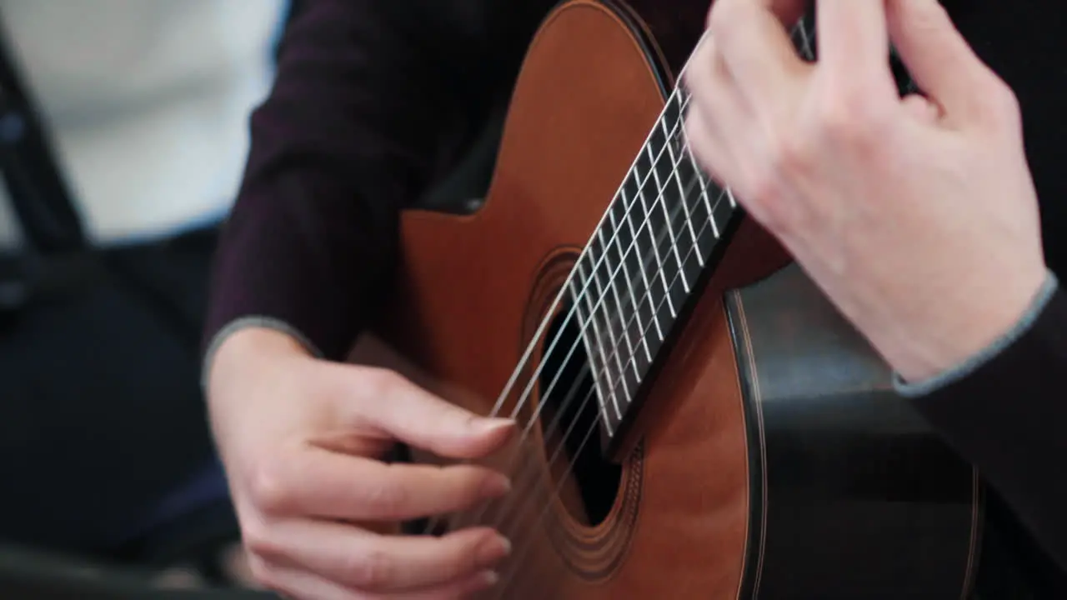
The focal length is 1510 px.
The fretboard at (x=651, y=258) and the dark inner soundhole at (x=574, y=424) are 11.0 cm apart.
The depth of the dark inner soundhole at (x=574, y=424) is 65.2 cm.
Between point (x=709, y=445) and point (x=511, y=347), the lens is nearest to point (x=709, y=445).
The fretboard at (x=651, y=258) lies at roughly 57.0 cm from the camera.
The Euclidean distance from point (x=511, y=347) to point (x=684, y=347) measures 14.4 cm.
